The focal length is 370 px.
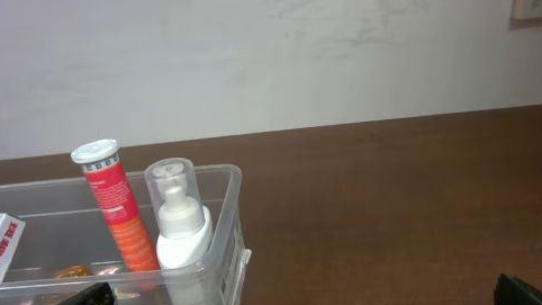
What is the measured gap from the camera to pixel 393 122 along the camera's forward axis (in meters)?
0.608

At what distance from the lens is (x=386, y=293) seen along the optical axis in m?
0.296

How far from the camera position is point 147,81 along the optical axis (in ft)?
2.037

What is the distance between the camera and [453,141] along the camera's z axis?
0.518 m

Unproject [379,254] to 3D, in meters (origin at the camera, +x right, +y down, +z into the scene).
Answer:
(0.103, 0.097, 0.336)

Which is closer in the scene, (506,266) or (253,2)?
(506,266)

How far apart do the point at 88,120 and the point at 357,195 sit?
49.2 cm

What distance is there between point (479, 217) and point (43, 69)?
0.675 metres

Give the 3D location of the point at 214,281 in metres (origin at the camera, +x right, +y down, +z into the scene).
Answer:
(-0.037, 0.084, 0.236)

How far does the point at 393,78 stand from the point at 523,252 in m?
0.353

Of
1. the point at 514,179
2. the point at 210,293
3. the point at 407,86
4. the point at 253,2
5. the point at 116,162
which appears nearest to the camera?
the point at 210,293

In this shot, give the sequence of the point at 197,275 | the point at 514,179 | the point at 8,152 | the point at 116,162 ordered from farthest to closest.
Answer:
the point at 8,152 → the point at 514,179 → the point at 116,162 → the point at 197,275

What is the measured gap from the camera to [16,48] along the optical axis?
609 millimetres

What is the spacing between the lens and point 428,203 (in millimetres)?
397

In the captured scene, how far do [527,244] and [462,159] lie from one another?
0.560 ft

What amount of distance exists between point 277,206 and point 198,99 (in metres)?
0.281

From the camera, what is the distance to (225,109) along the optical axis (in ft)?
2.083

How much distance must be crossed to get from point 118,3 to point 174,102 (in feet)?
0.550

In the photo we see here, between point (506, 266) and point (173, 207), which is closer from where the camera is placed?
point (173, 207)

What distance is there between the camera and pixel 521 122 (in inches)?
21.47

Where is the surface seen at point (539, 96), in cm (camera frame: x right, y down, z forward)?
(45.3, -9.5, 59.2)

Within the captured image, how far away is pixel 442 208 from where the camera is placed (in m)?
0.385

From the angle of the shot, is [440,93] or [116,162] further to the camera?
[440,93]
